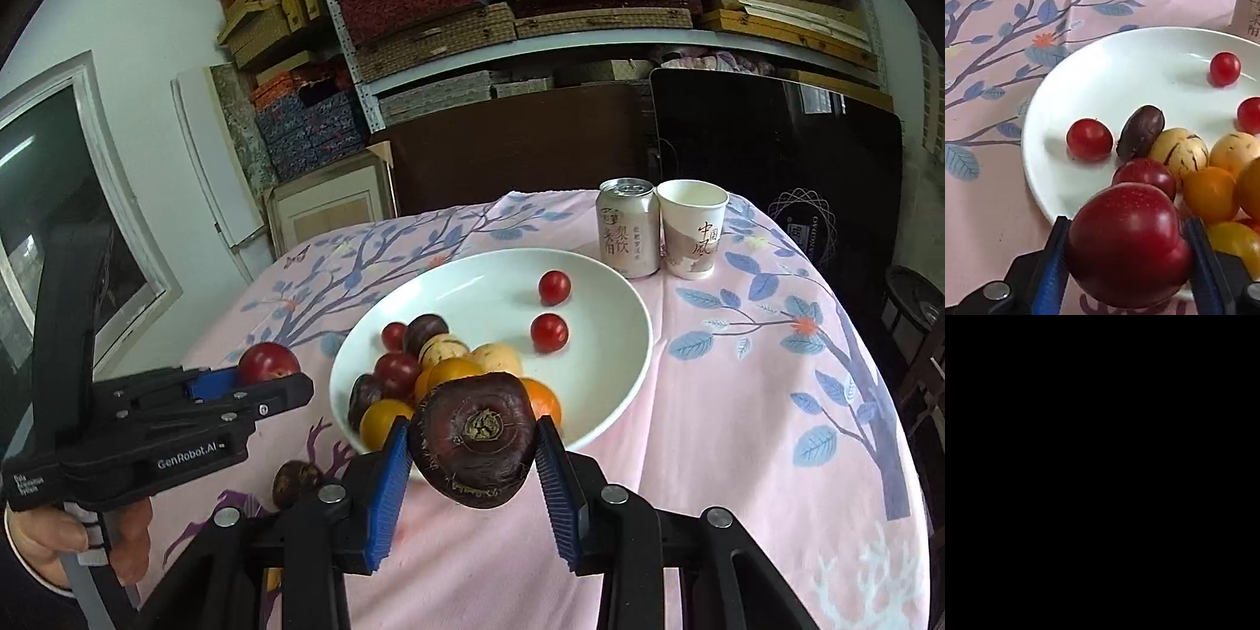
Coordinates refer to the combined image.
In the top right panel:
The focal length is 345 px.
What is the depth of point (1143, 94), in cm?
29.7
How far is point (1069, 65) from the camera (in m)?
0.277
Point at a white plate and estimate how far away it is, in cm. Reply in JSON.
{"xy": [1132, 63], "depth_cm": 30.9}
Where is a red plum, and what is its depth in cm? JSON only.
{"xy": [1129, 245], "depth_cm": 9.2}
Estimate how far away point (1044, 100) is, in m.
0.250
